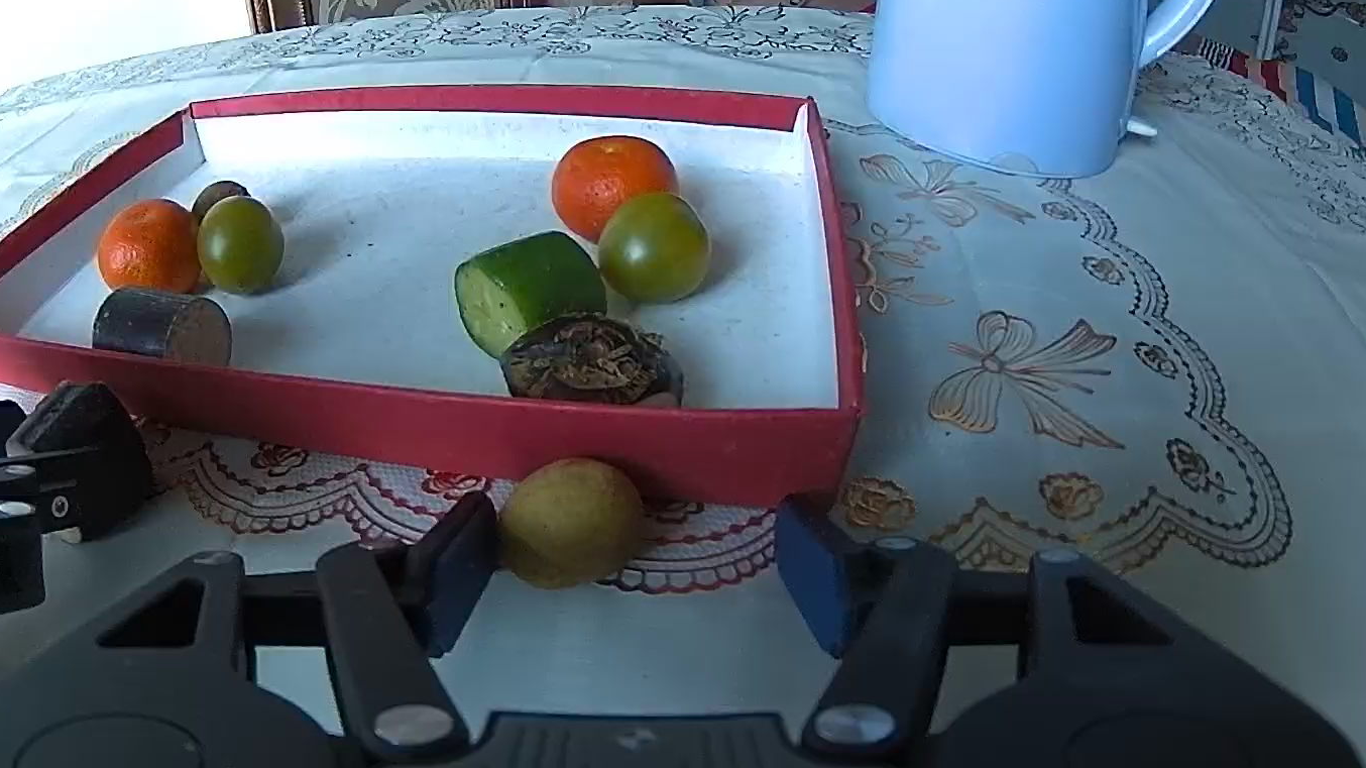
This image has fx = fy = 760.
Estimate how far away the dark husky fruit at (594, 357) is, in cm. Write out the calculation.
True size ≈ 4.3 cm
Endpoints: (504, 351), (675, 363)
Apparent size = sqrt((675 - 504)^2 + (363 - 351)^2) = 171 px
Depth = focal length * true size / apparent size = 760 * 4.3 / 171 = 19.1 cm
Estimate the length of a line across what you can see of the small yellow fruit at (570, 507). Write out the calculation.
True size ≈ 2.7 cm
Endpoints: (567, 459), (577, 586)
Apparent size = sqrt((577 - 567)^2 + (586 - 459)^2) = 127 px
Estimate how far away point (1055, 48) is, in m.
0.30
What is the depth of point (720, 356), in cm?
21.9
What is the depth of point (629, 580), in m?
0.16
